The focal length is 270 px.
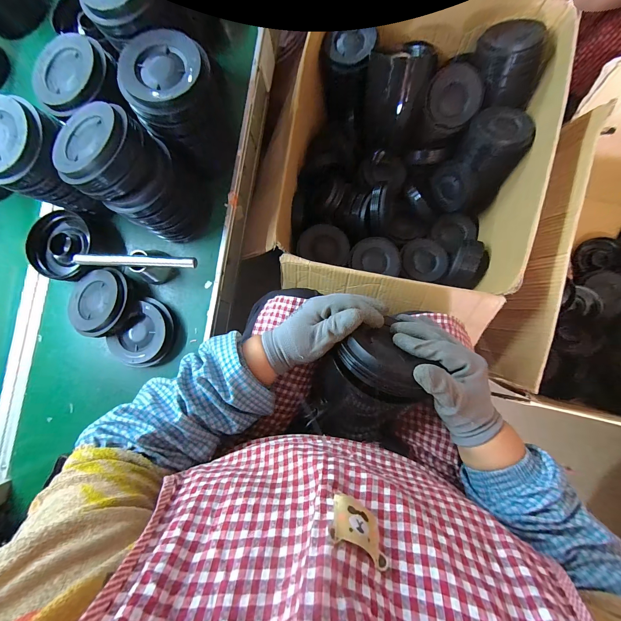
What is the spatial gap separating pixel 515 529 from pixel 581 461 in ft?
4.257

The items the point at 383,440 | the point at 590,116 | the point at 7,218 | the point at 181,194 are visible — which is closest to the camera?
the point at 383,440

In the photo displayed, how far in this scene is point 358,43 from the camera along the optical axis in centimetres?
59.7

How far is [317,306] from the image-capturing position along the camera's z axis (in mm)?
313

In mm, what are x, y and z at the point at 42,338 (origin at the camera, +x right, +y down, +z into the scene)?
(-510, 53, 523)

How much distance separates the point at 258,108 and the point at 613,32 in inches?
38.13

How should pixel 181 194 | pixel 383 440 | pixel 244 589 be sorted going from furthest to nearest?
1. pixel 181 194
2. pixel 383 440
3. pixel 244 589

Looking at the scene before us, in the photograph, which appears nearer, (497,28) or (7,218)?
(497,28)

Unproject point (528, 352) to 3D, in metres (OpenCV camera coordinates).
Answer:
(0.419, 0.081, 0.529)

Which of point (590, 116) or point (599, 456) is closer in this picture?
point (590, 116)

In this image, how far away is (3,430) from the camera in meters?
0.502

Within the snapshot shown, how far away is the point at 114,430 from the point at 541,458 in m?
0.441

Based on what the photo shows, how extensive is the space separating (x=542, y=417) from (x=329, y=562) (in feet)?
4.829

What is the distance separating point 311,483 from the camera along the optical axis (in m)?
0.229

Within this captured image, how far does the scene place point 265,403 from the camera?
31.0 centimetres

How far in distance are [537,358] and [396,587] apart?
50.2 centimetres

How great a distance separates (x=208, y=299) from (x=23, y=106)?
1.164 feet

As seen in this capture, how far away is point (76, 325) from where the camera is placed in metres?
0.476

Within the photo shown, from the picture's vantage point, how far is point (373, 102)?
0.600 metres

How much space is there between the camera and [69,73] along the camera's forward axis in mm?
404

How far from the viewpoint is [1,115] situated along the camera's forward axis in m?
0.380

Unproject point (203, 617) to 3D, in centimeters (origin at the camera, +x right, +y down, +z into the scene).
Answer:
(-6.0, 17.2, 15.4)

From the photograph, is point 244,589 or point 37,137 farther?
point 37,137
